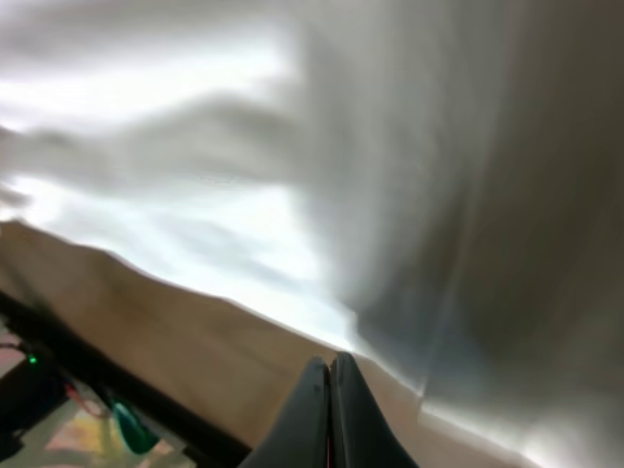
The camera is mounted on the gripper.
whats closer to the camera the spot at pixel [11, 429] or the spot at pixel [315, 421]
The spot at pixel [315, 421].

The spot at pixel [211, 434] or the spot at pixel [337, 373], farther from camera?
The spot at pixel [211, 434].

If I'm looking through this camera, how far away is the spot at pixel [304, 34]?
Approximately 0.076 m.

